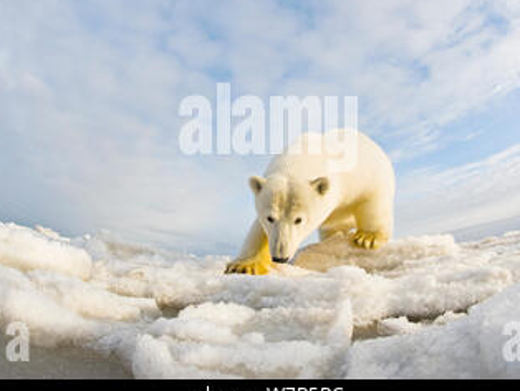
In this image, is the polar bear narrower than 0.64 m? Answer yes or no.
No
